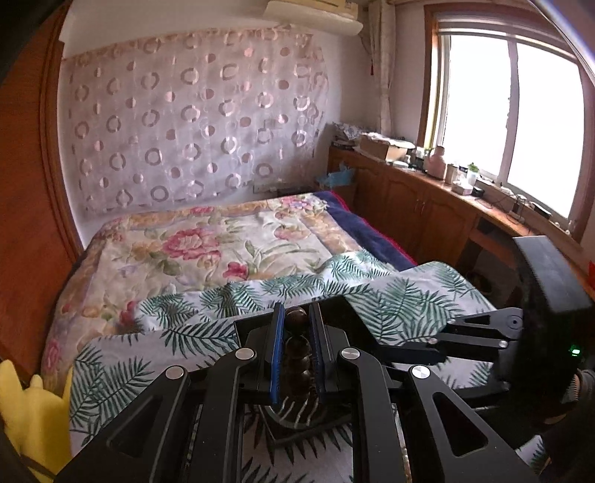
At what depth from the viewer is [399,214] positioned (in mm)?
1513

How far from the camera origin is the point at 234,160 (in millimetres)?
1769

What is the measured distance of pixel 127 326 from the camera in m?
0.503

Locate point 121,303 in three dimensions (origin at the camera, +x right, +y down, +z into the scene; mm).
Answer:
(-571, 165, 566)

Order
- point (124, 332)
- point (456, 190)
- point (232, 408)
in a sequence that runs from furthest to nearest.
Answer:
1. point (456, 190)
2. point (124, 332)
3. point (232, 408)

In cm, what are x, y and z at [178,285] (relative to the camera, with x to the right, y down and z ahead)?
(-40.3, 11.1, 69.6)

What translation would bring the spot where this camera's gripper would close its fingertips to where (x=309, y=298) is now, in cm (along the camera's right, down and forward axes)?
(3.4, 9.8, 52.0)

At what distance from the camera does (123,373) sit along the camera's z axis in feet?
0.616

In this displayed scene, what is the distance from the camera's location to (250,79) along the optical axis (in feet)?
4.657

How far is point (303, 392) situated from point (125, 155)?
199.4cm

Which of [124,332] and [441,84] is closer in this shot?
[124,332]

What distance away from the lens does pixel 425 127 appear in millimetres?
1474

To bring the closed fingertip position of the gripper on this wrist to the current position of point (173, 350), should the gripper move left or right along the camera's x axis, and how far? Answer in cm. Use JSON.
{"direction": "left", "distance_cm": 15.1}

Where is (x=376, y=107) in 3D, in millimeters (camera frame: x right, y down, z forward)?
(729, -1337, 1711)

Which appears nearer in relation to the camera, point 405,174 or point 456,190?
point 456,190

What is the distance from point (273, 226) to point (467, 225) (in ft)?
3.564

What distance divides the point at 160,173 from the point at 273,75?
1227mm

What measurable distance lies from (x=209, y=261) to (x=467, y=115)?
2054 millimetres

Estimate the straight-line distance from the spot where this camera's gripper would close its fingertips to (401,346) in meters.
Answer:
0.096

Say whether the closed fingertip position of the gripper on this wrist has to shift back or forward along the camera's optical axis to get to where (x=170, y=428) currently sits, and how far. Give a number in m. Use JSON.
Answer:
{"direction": "back", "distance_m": 0.089}

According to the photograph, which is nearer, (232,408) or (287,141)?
(232,408)

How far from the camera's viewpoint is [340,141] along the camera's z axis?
1.957 meters

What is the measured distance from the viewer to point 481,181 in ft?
3.796

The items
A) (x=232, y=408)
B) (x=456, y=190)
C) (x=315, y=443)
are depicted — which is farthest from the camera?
(x=456, y=190)

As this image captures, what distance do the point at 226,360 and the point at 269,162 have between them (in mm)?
2018

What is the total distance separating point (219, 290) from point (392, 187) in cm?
137.7

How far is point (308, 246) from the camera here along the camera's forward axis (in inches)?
37.87
